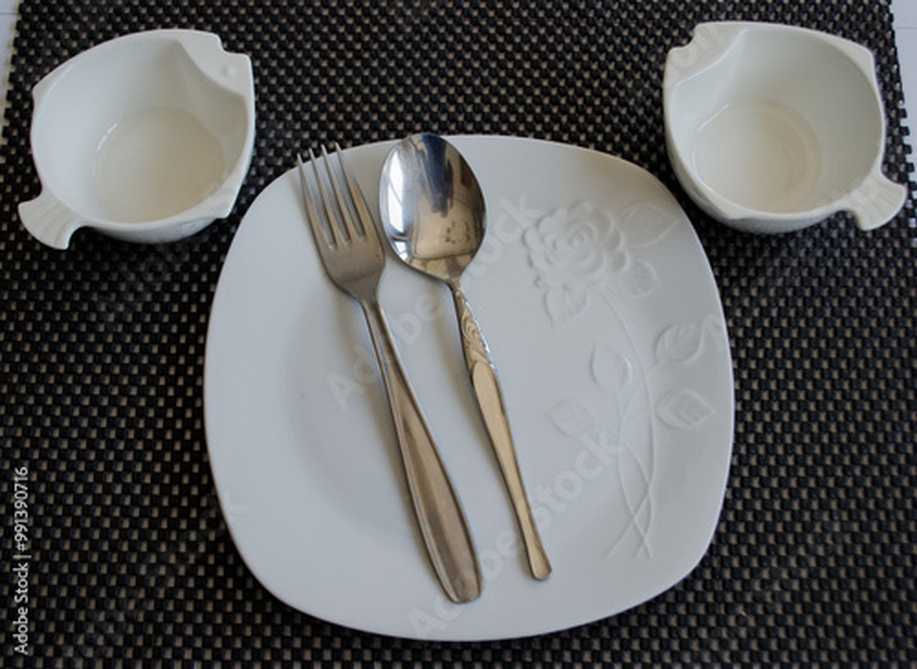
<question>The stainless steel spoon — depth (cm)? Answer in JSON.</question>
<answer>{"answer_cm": 50.8}</answer>
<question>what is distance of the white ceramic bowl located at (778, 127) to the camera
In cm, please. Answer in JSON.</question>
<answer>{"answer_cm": 52.7}</answer>
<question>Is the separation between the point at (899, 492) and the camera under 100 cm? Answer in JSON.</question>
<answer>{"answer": true}</answer>
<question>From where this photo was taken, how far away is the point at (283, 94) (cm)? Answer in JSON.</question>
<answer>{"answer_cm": 54.8}</answer>
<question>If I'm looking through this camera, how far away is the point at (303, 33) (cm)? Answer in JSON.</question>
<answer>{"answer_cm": 55.8}</answer>
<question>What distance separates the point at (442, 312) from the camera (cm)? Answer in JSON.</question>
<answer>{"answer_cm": 50.6}</answer>
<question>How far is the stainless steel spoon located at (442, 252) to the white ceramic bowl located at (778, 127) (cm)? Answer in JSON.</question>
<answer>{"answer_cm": 15.1}</answer>
